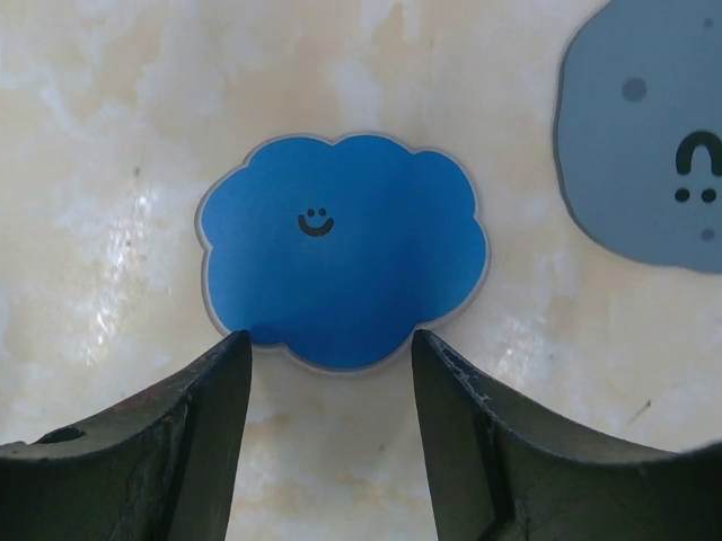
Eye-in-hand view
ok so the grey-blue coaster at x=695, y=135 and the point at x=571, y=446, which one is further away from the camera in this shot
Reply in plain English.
The grey-blue coaster at x=695, y=135.

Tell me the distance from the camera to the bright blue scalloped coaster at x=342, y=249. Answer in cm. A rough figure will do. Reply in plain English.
15 centimeters or so.

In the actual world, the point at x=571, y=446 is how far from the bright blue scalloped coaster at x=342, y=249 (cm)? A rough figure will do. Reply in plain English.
Roughly 9 centimeters in a straight line.

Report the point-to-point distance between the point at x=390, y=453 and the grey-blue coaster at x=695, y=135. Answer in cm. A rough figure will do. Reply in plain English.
They're about 13 centimeters apart.

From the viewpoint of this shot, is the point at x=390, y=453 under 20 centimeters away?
yep

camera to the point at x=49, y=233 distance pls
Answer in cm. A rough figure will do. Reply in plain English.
15 centimeters from the camera.

